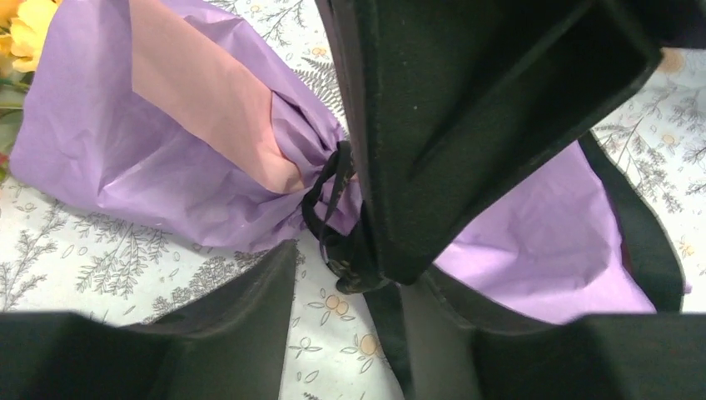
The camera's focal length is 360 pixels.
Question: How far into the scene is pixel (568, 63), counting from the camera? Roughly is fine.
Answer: 0.08 m

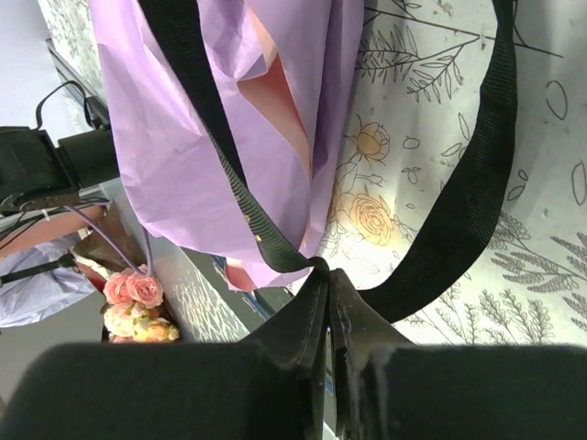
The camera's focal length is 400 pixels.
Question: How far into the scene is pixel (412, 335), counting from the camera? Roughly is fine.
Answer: 0.20 m

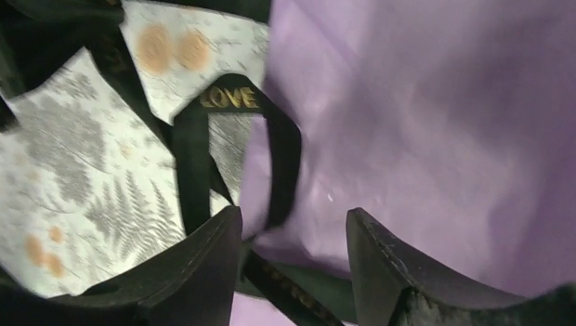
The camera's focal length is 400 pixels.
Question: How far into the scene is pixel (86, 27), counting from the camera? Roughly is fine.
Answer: 0.23 m

